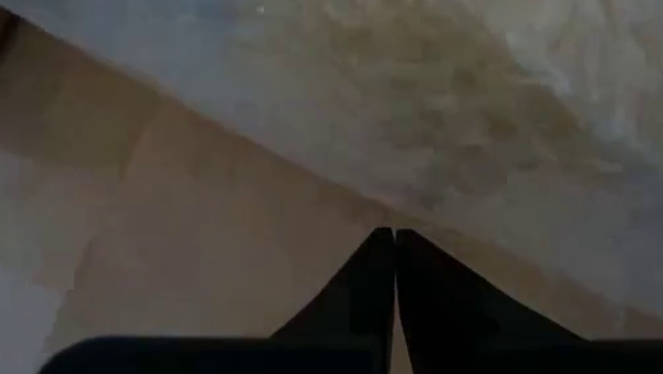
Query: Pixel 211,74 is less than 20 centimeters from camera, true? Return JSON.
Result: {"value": true}
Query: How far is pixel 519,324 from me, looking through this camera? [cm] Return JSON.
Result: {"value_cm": 6.0}
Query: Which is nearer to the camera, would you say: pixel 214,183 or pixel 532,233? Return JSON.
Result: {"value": "pixel 532,233"}
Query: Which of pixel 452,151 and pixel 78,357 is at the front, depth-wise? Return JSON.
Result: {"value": "pixel 78,357"}
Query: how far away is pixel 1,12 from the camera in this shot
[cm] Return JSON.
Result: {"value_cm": 17.0}
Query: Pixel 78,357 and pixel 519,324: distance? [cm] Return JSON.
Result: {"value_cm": 5.3}
